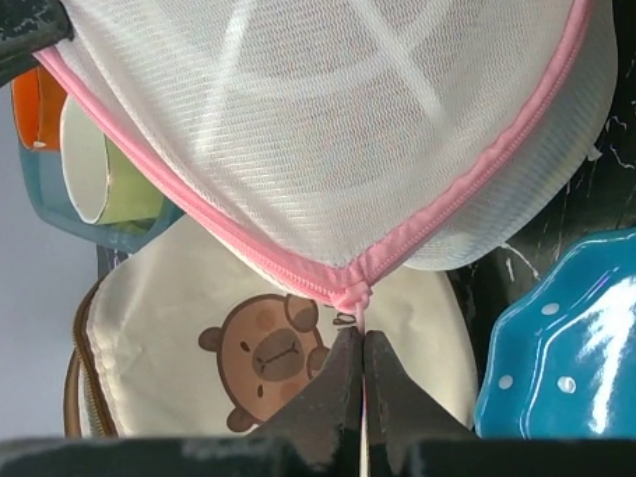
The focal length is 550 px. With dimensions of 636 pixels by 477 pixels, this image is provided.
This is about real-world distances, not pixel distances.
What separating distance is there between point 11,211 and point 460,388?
63.3 centimetres

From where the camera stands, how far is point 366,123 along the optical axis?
0.14 meters

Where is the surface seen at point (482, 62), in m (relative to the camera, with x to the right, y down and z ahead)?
(0.042, -0.045, 0.140)

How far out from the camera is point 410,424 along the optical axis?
0.08 metres

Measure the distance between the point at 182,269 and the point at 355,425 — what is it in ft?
0.67

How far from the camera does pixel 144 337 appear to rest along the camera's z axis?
25.4cm

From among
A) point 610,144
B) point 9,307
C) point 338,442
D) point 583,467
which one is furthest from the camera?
point 9,307

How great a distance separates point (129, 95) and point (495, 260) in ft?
0.59

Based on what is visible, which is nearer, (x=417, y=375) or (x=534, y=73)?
(x=534, y=73)

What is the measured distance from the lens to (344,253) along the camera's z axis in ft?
0.47

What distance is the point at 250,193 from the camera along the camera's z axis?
147mm

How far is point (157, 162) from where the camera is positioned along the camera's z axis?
0.500 feet

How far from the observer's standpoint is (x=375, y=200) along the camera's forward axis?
0.469 feet

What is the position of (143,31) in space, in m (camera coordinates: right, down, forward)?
(-0.046, -0.054, 0.151)

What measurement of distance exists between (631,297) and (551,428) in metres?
0.07

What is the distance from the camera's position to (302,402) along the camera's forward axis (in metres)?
0.09

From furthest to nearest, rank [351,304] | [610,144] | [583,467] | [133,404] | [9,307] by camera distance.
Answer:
[9,307], [133,404], [610,144], [351,304], [583,467]

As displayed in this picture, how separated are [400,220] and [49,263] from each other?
697mm

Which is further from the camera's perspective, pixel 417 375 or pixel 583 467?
pixel 417 375

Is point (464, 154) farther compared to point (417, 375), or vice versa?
point (417, 375)

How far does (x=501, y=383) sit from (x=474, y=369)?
16mm

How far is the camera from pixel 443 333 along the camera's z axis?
247 mm

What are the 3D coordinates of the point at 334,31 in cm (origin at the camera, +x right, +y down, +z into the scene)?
(0.4, -5.2, 14.0)
